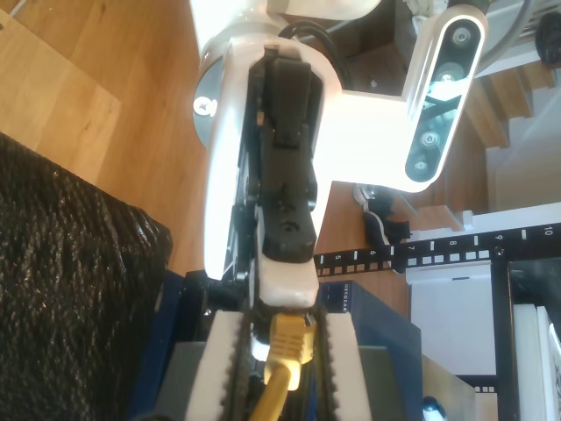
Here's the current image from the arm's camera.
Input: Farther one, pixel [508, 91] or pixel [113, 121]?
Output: pixel [508, 91]
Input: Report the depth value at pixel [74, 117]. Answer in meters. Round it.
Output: 0.7 m
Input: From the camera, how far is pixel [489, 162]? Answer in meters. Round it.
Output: 4.2 m
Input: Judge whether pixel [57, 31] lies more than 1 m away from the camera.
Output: yes
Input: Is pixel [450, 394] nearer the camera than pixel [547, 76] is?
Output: yes
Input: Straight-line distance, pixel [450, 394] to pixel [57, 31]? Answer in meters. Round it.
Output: 1.6 m
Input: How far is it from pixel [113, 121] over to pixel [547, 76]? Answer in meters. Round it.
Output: 4.1 m
